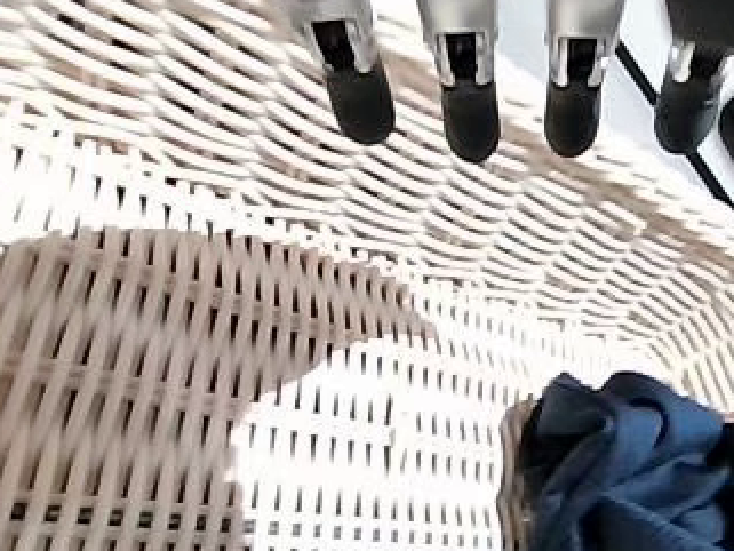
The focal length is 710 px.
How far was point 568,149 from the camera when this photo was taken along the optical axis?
15.3cm

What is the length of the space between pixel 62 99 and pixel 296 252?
0.206 feet

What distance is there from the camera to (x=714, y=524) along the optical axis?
0.614 feet

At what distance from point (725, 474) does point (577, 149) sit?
11.6 centimetres

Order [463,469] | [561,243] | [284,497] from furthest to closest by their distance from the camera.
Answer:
[561,243]
[463,469]
[284,497]

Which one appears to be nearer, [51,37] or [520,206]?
[51,37]

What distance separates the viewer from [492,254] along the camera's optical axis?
0.749 feet

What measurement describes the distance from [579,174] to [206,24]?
0.108 m

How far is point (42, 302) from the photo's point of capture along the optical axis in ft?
0.523

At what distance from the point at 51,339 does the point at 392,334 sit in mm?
86

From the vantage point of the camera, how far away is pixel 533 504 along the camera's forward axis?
19.9 cm

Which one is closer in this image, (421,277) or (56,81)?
(56,81)

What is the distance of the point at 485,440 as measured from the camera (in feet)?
0.676

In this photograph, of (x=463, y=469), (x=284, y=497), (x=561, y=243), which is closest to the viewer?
(x=284, y=497)

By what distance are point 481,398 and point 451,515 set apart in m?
0.039

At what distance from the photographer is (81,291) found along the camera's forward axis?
0.542 feet

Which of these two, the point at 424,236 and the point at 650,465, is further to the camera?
the point at 424,236

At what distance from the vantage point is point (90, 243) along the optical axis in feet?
0.559

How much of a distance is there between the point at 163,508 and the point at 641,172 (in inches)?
6.33

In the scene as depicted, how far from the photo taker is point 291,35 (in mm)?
174

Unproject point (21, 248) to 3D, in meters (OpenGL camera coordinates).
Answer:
(-0.070, 0.005, -0.162)

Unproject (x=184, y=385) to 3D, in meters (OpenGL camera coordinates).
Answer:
(-0.040, -0.025, -0.167)

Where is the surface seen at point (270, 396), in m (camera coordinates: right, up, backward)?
(-0.023, -0.030, -0.177)
